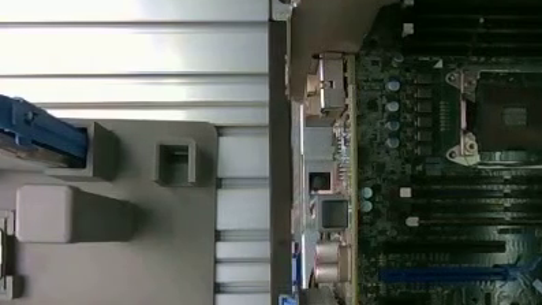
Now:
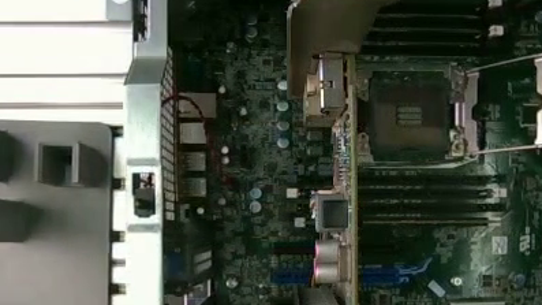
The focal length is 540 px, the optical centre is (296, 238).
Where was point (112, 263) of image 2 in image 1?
[217, 262]
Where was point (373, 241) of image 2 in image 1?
[478, 240]
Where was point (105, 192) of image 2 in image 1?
[211, 191]
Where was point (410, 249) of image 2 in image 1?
[515, 248]
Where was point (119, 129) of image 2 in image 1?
[225, 128]
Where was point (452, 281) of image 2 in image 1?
out of view
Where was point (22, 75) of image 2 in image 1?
[127, 75]
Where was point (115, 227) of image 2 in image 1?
[218, 227]
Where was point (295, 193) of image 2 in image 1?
[409, 193]
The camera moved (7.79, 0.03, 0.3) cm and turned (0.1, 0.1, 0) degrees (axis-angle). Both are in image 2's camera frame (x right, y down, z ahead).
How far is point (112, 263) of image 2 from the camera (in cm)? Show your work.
In image 1: (217, 262)
Lens distortion: small
With the camera's turn undone = (217, 262) rotated by (-0.1, -0.1, 0) degrees = (216, 263)
Disparity in x = 216 − 112 = 104 px
Pixels from centre = 216 − 296 = -80 px
Depth = (focal length × move right − pixels from centre × move ahead) / disparity = (540 × 7.79 − (-80) × 0.3) / 104 = (4206.6 − (-24)) / 104 = 4230.6 / 104 = 40.7 cm
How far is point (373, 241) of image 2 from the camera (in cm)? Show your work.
In image 1: (478, 240)
Lens distortion: small
With the camera's turn undone = (478, 240) rotated by (-0.1, -0.1, 0) degrees = (477, 241)
Disparity in x = 477 − 373 = 104 px
Pixels from centre = 477 − 296 = 181 px
Depth = (focal length × move right − pixels from centre × move ahead) / disparity = (540 × 7.79 − 181 × 0.3) / 104 = (4206.6 − 54.3) / 104 = 4152.3 / 104 = 39.9 cm
